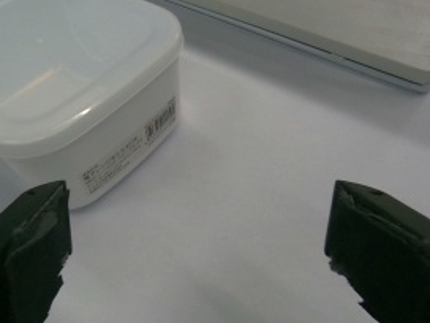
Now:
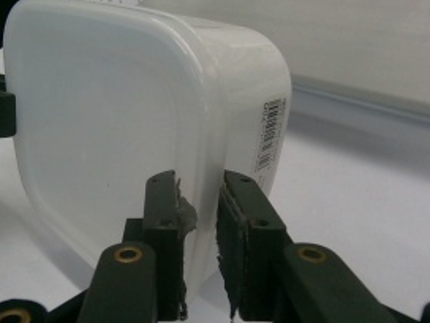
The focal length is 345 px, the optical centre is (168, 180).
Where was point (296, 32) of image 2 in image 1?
out of view
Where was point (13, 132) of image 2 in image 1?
moved
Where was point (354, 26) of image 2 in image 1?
out of view
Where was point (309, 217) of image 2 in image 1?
[206, 121]
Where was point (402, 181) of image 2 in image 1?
[289, 99]
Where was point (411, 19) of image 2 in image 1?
out of view
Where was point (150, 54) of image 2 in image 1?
out of view
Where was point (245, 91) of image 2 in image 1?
out of view
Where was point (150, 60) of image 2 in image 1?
out of view
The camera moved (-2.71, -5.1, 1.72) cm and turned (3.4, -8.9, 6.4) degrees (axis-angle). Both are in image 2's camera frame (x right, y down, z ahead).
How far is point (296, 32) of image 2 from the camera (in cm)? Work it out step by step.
Match in image 1: out of view, so can't triangulate
Estimated depth ~ 28.4 cm
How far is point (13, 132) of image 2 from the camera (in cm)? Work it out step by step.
Match in image 1: it moved, so can't triangulate
Estimated depth ~ 18.0 cm
